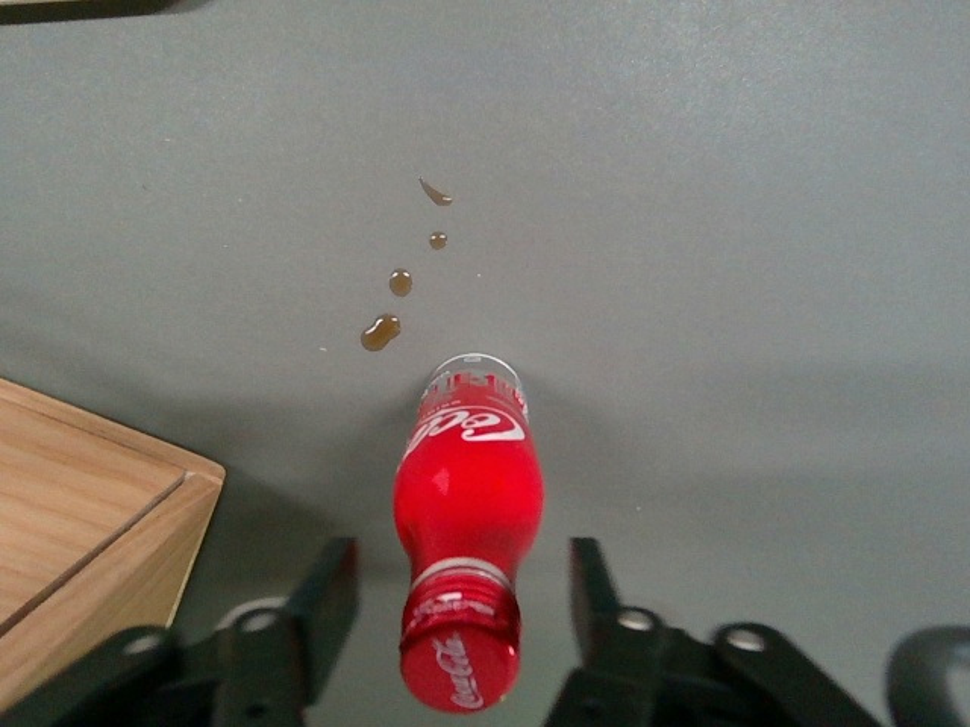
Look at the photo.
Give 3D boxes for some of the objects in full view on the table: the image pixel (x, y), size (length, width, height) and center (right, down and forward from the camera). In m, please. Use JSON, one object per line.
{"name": "red Coca-Cola bottle", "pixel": [469, 494], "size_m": [0.045, 0.038, 0.187], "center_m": [-0.006, 0.035, 0.215]}

